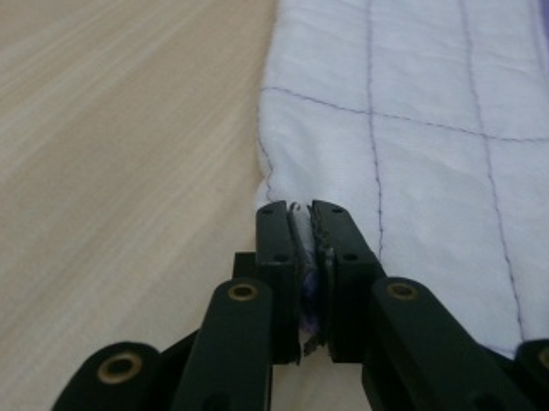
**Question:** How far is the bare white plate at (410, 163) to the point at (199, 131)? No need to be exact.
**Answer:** can't see any bare white plate

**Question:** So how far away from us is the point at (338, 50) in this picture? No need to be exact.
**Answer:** 158 mm

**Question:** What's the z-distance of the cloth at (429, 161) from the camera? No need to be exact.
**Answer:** 126 mm

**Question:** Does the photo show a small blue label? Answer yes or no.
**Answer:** no

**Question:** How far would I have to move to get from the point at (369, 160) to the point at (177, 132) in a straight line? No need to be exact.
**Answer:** 69 mm

